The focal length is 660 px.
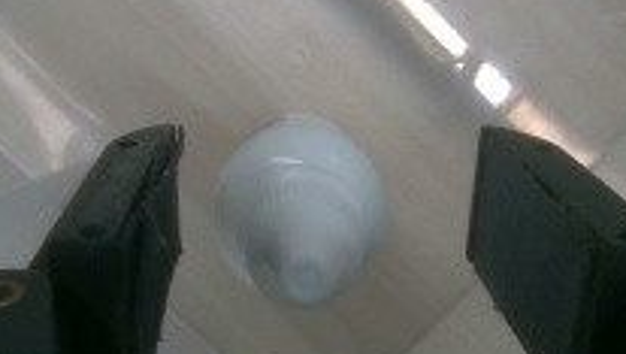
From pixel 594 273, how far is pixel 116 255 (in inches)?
2.06

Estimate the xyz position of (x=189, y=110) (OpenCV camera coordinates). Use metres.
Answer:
(-0.031, -0.017, 0.162)

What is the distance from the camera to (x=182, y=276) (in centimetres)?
17.0

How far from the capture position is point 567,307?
0.264 feet

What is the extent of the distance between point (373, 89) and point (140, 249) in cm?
9.8

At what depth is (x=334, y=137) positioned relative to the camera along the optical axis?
0.161 meters

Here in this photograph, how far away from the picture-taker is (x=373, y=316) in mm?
174

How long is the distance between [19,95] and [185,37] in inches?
1.76

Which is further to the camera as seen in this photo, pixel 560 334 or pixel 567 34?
pixel 567 34

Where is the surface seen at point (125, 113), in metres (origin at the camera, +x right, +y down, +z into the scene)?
(-0.047, -0.016, 0.162)

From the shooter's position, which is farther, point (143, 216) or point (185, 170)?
point (185, 170)

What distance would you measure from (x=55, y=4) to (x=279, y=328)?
0.100 metres

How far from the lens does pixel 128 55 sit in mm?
159

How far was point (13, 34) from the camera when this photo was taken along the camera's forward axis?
157 millimetres

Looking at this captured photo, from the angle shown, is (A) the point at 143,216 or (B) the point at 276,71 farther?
(B) the point at 276,71

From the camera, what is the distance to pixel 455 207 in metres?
0.171

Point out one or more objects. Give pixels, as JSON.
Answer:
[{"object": "white bulb", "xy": [300, 207]}]

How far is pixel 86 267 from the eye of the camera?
2.75 inches
